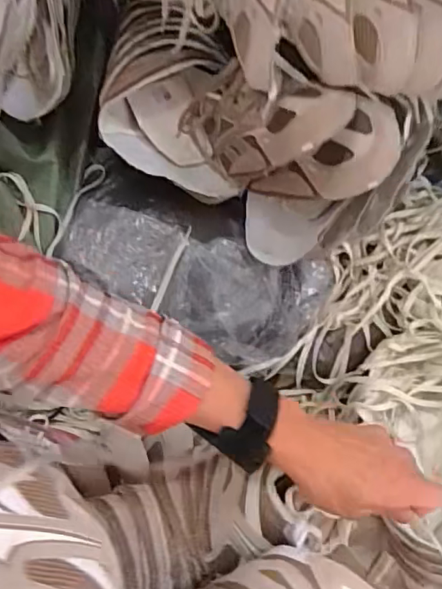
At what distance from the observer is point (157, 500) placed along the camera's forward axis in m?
0.474

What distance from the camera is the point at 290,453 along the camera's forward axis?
13.47 inches

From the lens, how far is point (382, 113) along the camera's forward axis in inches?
21.92

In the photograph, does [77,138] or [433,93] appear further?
[77,138]

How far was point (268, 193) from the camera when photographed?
62.9 cm

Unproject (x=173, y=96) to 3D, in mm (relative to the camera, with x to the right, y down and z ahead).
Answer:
(-65, -258, 673)

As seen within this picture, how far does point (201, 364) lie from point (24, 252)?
0.133 meters

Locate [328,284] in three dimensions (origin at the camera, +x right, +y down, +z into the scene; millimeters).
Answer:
(143, -11, 705)

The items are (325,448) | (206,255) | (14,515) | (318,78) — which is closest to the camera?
(14,515)

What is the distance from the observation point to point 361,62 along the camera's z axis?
541mm

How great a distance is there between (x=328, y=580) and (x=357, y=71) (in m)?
0.478

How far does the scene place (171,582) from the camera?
0.426 metres

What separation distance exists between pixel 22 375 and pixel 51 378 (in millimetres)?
18

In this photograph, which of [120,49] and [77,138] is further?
[77,138]

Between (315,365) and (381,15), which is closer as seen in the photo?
(381,15)

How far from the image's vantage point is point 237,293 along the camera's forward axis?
0.668 meters

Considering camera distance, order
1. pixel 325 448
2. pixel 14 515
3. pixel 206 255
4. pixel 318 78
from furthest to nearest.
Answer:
1. pixel 206 255
2. pixel 318 78
3. pixel 325 448
4. pixel 14 515

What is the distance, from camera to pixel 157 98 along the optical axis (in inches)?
26.15

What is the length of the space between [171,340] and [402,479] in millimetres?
193

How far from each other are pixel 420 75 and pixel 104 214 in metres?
0.394

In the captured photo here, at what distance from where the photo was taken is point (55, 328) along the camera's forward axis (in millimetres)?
288

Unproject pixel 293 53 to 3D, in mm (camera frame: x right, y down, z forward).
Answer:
(75, -255, 563)

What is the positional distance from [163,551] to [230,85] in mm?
505
